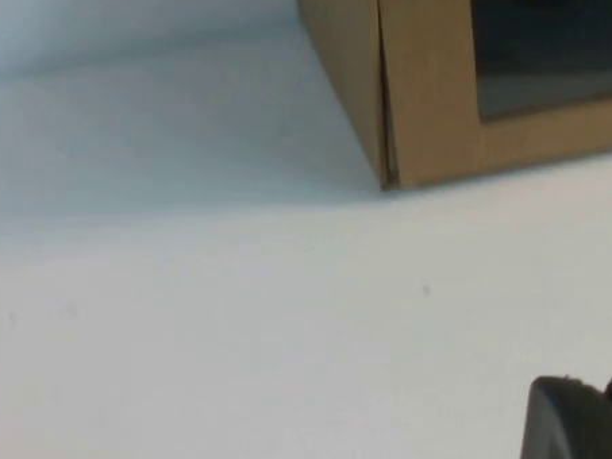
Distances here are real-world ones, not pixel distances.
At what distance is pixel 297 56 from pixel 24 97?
0.179m

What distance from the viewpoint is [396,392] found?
10.88 inches

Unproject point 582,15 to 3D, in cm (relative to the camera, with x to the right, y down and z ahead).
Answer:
(12.0, -9.3, 36.7)

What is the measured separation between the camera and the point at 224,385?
0.287 m

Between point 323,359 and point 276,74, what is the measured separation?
0.860 ft

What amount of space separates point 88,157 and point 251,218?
0.405 ft

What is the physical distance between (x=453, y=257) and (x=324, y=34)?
0.178 m

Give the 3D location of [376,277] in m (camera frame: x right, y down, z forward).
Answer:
(0.028, 0.019, 0.330)

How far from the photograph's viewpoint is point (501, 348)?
0.288 m

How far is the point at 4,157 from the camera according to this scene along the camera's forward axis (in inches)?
18.18

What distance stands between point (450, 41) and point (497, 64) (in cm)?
3.6

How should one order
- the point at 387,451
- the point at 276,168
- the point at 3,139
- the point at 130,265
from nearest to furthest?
the point at 387,451
the point at 130,265
the point at 276,168
the point at 3,139

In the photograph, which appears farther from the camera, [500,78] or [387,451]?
[500,78]

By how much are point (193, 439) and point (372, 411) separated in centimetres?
6.0

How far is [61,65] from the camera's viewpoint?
556 mm

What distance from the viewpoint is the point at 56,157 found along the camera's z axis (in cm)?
45.4

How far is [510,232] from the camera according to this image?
0.346 metres

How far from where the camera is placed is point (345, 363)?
11.43 inches

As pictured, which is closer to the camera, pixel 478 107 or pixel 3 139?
pixel 478 107

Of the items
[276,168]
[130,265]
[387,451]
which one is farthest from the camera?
[276,168]

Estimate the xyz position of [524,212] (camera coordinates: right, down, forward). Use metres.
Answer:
(0.094, -0.007, 0.357)

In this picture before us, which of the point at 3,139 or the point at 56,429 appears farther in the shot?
the point at 3,139

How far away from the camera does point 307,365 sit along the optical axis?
0.957 ft
